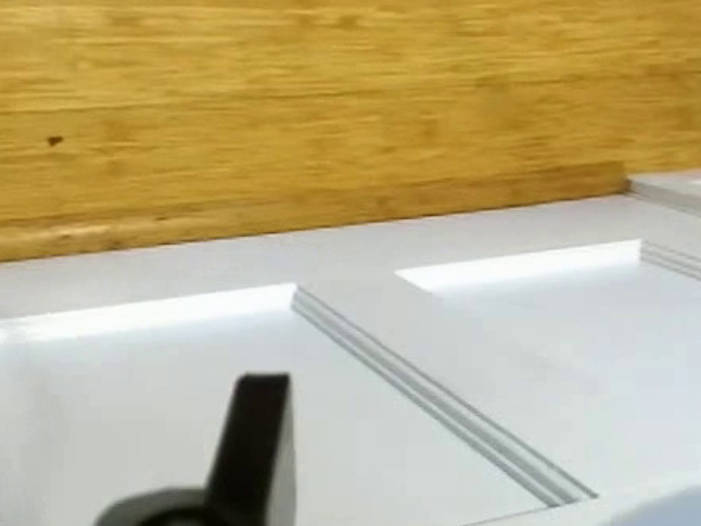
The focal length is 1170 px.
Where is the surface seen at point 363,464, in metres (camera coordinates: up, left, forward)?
(-0.123, -0.008, 0.705)

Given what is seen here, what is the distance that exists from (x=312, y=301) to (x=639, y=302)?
0.969 ft

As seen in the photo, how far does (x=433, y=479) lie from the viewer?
2.227ft

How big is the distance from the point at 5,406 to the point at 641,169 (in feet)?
3.039

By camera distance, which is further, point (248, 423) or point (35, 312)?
point (35, 312)

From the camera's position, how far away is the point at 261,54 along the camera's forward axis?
1262mm

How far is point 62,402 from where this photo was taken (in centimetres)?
83.6

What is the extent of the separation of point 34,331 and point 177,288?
14.4cm

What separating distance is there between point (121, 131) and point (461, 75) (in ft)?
1.309

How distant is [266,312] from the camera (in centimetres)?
105.0

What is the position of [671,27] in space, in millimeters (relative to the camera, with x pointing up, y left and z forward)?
(295, -402, 1453)

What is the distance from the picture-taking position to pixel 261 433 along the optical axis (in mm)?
139

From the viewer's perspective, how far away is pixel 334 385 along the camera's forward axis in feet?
2.793

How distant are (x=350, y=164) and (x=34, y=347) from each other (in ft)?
1.565

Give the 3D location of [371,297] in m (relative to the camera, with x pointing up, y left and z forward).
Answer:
(-0.031, -0.018, 1.024)

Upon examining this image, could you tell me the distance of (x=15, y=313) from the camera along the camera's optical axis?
102.2cm

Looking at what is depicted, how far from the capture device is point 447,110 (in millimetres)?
1360

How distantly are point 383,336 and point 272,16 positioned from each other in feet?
1.578

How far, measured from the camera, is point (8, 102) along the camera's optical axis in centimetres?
117.6
